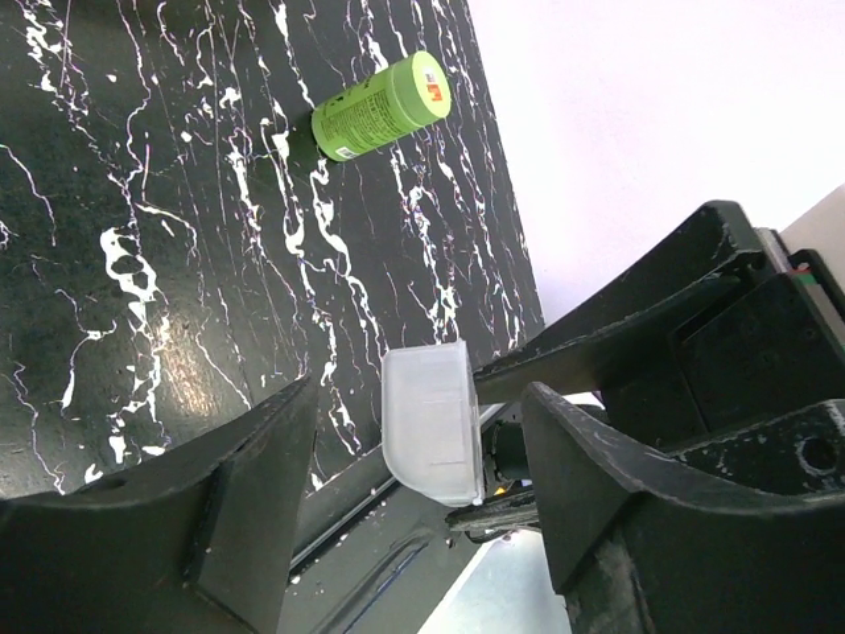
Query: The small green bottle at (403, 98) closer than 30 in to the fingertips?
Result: Yes.
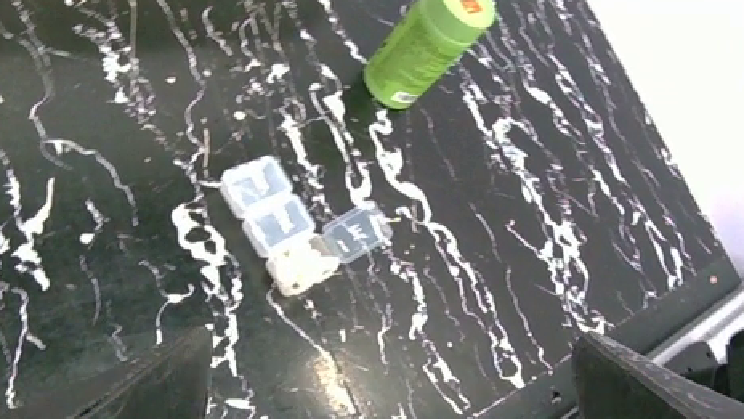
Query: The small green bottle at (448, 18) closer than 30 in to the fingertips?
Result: Yes.
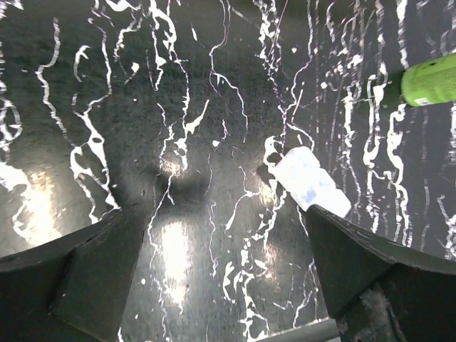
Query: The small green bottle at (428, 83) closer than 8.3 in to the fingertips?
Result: No.
